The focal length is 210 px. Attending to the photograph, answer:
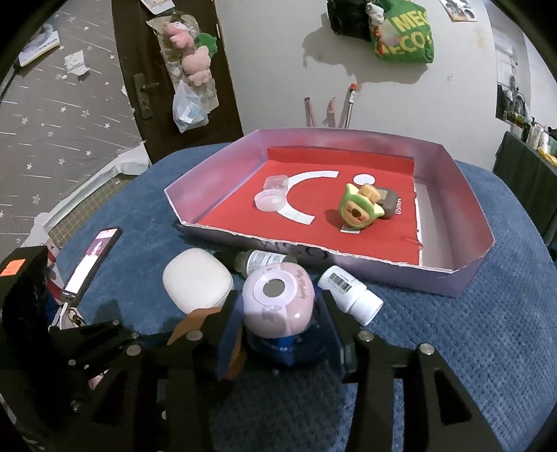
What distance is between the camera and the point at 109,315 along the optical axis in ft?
0.59

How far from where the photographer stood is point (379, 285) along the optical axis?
0.16 meters

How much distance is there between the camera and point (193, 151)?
56.7cm

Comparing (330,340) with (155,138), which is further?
(155,138)

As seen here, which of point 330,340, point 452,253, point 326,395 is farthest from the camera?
point 452,253

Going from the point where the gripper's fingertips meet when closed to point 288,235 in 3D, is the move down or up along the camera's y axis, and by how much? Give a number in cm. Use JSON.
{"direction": "up", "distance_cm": 4.3}

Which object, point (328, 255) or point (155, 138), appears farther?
point (155, 138)

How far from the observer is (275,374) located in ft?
0.42

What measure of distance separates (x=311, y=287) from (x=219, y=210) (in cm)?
20.5

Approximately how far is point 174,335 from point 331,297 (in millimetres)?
115

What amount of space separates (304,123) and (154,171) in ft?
3.50

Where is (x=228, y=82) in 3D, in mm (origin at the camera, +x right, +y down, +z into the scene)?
(-355, -1116, 1160)

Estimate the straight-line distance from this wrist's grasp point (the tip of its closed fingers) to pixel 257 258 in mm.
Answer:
57

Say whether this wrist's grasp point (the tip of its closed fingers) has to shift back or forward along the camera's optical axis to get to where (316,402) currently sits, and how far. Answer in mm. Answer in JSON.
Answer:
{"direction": "back", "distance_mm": 20}

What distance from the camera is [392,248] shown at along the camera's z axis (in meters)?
0.18

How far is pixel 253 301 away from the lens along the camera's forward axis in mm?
110

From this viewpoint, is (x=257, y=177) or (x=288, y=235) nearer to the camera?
(x=288, y=235)

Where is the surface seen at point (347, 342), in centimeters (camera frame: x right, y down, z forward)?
(2.7, 3.9, 7.3)

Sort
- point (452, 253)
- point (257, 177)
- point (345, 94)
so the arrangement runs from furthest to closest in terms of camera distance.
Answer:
point (345, 94) → point (257, 177) → point (452, 253)

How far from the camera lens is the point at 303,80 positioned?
102.8cm

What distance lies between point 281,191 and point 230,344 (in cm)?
22.3

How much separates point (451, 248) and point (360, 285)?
0.418 feet

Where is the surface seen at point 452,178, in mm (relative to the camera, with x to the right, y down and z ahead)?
(204, -74, 181)

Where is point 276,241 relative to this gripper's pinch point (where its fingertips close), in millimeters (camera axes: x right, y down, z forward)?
(-3, -36, 38)

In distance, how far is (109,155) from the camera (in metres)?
0.63

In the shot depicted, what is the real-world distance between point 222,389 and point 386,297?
14.4 centimetres

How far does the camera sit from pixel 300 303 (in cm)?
10.6
